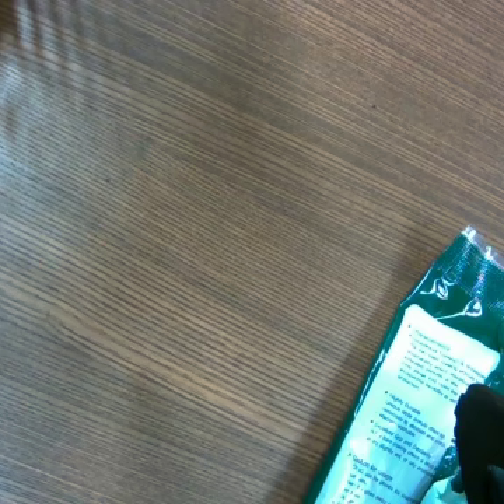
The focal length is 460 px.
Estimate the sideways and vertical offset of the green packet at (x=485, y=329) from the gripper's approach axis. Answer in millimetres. In gripper coordinates, pointing the fingers straight at the green packet at (x=485, y=329) calls for a shift of 134mm right and 63mm down.
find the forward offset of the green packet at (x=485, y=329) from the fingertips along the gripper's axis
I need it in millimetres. The approach-axis offset between the TCP and the green packet at (x=485, y=329) is 118mm.
